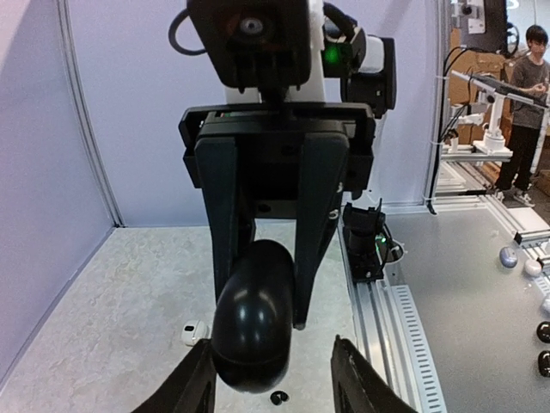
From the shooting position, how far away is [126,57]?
673 millimetres

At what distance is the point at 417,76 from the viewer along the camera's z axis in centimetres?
64.6

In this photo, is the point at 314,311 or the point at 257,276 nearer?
the point at 257,276

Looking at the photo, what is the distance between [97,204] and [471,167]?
142.1 cm

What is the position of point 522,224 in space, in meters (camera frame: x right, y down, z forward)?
(0.748, 0.069, 0.656)

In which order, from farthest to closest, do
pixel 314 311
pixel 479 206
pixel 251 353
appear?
pixel 479 206, pixel 314 311, pixel 251 353

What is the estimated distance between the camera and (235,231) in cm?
11.9

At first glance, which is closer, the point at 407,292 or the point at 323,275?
the point at 407,292

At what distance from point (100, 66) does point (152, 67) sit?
180 mm

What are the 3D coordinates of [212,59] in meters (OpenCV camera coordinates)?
(-0.021, -0.049, 0.092)

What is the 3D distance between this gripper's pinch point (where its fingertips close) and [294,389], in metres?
0.39

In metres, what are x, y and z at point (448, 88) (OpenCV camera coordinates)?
(0.458, -0.297, 0.631)

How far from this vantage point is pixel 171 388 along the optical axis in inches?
2.40

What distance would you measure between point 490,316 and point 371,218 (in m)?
0.33

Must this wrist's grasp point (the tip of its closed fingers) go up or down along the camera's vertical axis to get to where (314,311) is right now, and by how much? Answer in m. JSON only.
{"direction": "down", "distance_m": 0.158}

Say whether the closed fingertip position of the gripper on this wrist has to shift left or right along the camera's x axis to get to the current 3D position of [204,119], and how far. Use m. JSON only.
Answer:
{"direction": "left", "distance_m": 0.036}

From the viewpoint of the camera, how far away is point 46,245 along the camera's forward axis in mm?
606

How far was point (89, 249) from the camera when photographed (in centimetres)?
78.9

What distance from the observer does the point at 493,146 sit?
104.3cm

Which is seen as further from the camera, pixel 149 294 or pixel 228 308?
pixel 149 294

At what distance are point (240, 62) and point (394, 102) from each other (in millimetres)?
427

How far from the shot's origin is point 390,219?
768mm

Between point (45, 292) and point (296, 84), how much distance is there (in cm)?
81.4

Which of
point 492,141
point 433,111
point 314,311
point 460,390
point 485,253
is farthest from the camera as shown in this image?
point 492,141

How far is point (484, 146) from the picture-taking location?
1089mm

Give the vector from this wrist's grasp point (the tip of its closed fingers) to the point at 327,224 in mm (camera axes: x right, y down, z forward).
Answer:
(22, -43, 24)

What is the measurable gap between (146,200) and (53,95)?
0.44m
